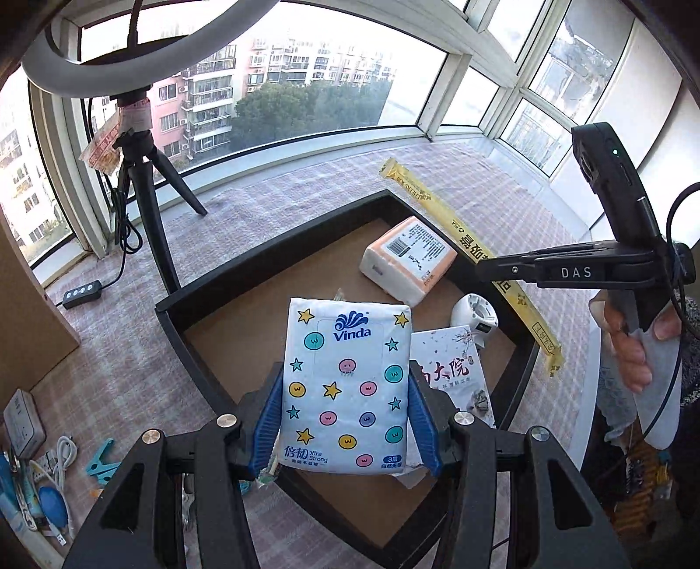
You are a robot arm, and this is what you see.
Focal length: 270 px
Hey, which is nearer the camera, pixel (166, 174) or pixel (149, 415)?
pixel (149, 415)
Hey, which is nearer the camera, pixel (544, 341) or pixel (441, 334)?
pixel (544, 341)
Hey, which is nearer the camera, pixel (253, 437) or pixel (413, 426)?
pixel (253, 437)
